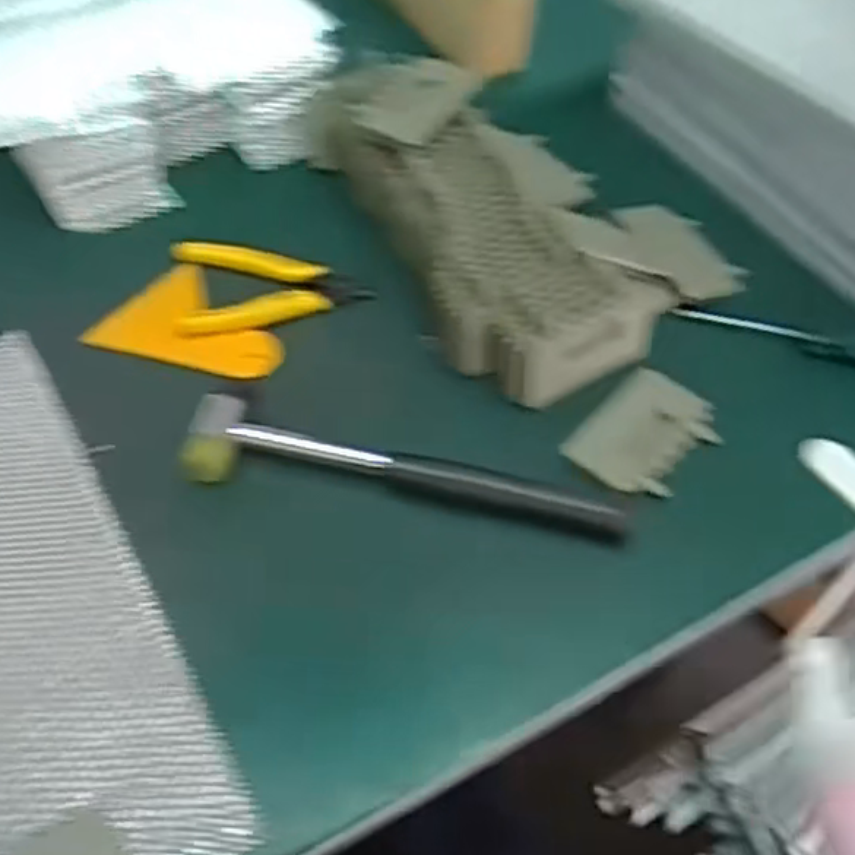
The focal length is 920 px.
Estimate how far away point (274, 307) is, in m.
0.58
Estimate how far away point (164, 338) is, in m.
0.55
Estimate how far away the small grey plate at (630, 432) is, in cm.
51.5
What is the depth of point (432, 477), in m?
0.49
